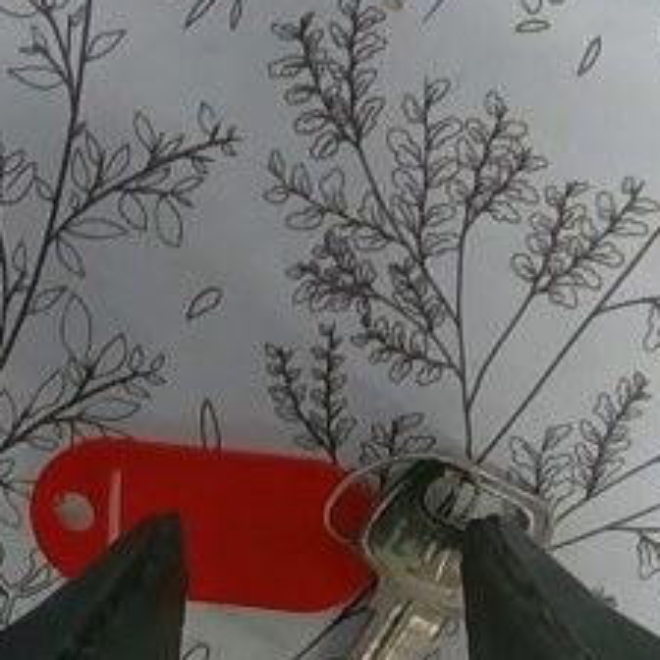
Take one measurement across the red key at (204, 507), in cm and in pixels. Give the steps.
Actual span ≈ 2.1 cm
Opposite edges: (195, 599), (210, 452)
Span in pixels = √((210 − 195)² + (599 − 452)²) = 148 px
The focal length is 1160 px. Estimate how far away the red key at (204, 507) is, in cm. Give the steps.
Distance from the camera = focal length × actual span ÷ span in pixels = 1160 × 2.1 ÷ 148 = 16.5 cm
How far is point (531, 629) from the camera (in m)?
0.105
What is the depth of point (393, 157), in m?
0.148
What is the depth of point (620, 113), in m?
0.145
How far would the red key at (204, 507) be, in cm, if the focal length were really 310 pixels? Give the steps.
Distance from the camera = focal length × actual span ÷ span in pixels = 310 × 2.1 ÷ 148 = 4.4 cm
